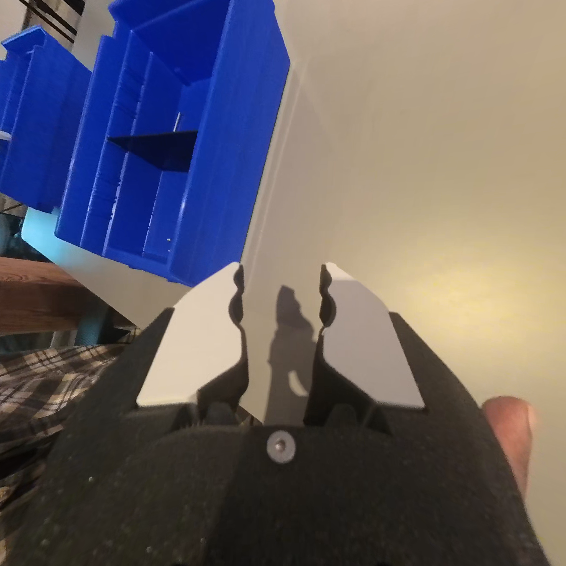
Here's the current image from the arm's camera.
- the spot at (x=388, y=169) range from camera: 21.7 cm.
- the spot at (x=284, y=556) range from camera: 3.7 cm.
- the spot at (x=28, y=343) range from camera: 201.3 cm.
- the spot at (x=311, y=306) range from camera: 23.7 cm.
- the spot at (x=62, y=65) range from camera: 41.8 cm.
